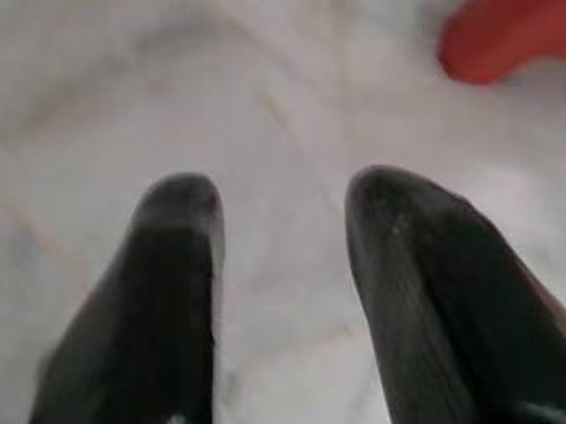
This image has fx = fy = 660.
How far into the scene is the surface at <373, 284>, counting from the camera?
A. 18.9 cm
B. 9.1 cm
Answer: B.
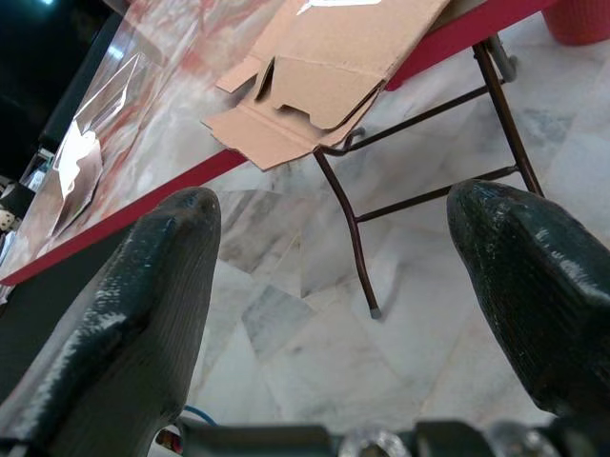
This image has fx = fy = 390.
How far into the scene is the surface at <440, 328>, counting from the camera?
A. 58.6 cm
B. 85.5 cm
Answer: B.
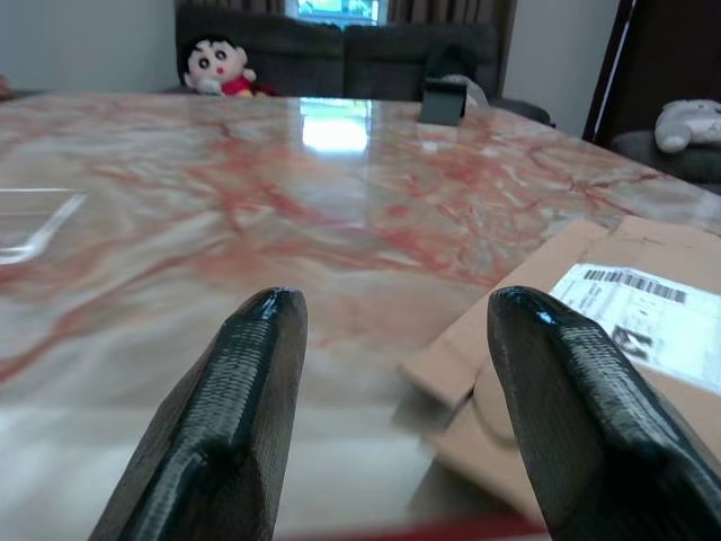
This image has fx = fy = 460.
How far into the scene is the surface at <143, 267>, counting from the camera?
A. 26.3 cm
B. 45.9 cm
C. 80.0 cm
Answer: A.
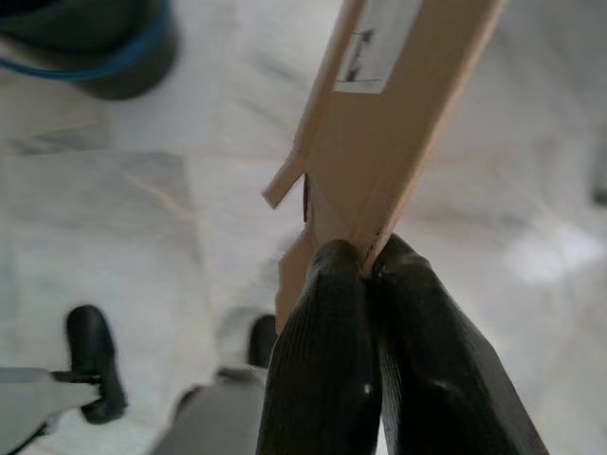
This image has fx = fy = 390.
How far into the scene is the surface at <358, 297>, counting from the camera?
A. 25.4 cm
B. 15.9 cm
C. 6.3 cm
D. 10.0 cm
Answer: C.
